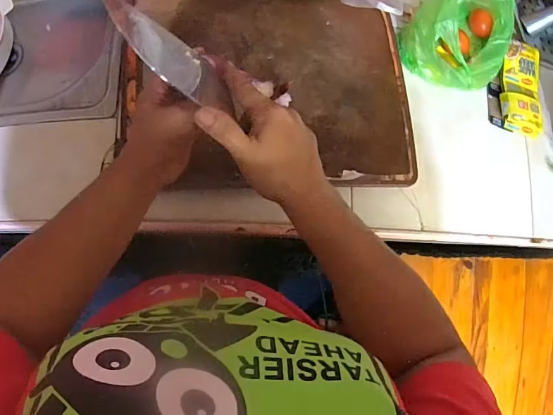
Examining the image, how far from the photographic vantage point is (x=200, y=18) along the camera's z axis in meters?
0.559

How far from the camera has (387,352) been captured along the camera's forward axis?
0.337 metres

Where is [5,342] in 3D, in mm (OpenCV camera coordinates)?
(-182, 88, 242)

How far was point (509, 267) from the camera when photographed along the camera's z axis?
72.3cm

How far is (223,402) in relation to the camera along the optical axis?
0.696ft

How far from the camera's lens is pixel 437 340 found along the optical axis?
1.136 ft

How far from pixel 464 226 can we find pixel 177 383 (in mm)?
484

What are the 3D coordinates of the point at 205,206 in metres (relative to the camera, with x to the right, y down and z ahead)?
(-0.088, -0.002, 0.538)

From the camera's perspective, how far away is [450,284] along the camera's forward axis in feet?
2.298

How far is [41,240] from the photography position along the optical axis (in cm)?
30.2

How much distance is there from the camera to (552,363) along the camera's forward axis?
708 millimetres

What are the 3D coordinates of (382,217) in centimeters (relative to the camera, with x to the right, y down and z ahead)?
(13.9, 1.1, 55.9)

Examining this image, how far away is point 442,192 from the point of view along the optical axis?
57.5 centimetres
